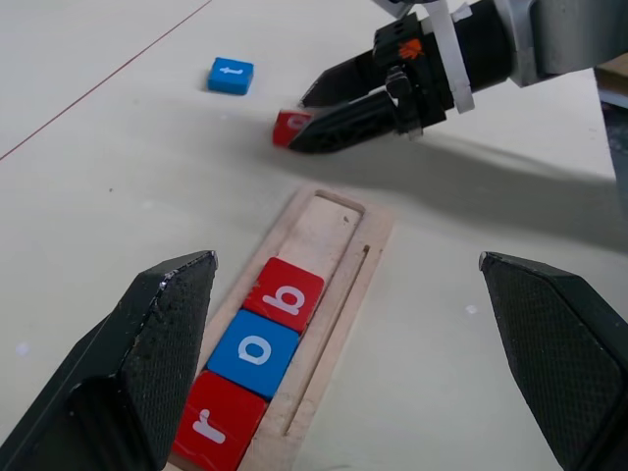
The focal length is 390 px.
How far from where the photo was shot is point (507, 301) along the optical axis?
9.0 cm

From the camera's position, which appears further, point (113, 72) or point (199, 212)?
point (113, 72)

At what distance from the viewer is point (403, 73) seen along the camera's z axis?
0.714 feet

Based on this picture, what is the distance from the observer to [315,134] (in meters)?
0.248

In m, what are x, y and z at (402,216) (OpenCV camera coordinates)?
(0.053, -0.012, 0.230)

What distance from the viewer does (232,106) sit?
27.9cm

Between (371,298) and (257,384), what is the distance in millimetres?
70

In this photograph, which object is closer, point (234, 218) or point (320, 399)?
point (320, 399)

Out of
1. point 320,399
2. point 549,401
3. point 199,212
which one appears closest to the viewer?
point 549,401

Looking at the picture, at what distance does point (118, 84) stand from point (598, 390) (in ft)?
1.015

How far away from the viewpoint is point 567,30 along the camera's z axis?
19.1cm

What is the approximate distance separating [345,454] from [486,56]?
21.4cm

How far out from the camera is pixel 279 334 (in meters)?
0.174

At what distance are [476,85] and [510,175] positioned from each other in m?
0.072

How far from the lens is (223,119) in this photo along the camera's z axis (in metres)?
0.269

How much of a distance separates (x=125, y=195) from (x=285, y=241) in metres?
0.096

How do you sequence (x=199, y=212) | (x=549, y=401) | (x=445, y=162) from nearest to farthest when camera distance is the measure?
(x=549, y=401)
(x=199, y=212)
(x=445, y=162)

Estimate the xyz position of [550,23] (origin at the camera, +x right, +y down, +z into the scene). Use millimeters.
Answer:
(120, -108, 193)

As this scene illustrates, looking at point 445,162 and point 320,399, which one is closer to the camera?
point 320,399

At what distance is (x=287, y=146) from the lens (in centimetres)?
25.8

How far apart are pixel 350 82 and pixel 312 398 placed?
0.206 m

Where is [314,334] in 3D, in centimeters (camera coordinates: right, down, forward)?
(0.0, 4.5, 18.0)

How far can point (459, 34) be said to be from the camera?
0.212 metres
